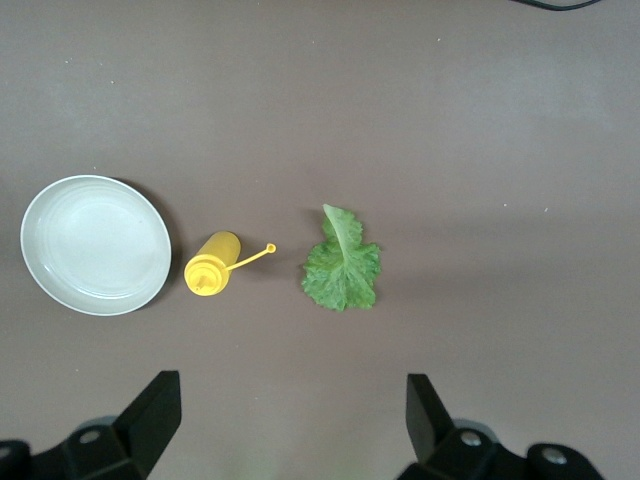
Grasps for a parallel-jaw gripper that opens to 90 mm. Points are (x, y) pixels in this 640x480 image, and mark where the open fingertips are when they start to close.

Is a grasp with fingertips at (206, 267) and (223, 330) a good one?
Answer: No

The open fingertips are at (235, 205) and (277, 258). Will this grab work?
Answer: No

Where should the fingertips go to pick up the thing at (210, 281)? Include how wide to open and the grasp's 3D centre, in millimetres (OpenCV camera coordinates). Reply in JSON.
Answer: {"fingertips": [[190, 292], [247, 244]], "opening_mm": 88, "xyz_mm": [-117, 31, 436]}

